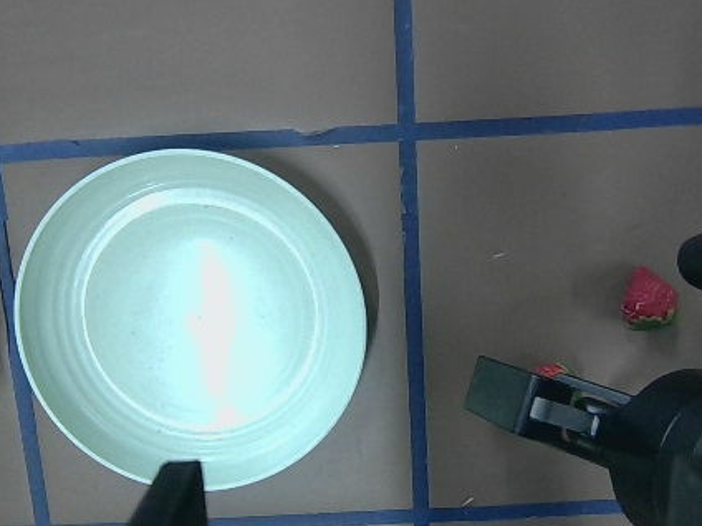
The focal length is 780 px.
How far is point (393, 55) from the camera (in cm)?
43.2
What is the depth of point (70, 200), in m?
0.423
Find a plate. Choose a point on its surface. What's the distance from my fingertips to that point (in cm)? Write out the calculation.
Where the fingertips would meet: at (436, 475), depth ≈ 15.9 cm
Plate: at (192, 321), depth ≈ 45.8 cm
Ahead = object depth - fingertip depth = 45.8 - 15.9 = 29.9 cm
Right of the fingertips ≈ -12.2 cm
Down from the fingertips ≈ -1.8 cm
Straight-line distance = √(ahead² + right² + down²) = √(29.9² + (-12.2)² + (-1.8)²) = 32.3 cm
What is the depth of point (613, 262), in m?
0.456
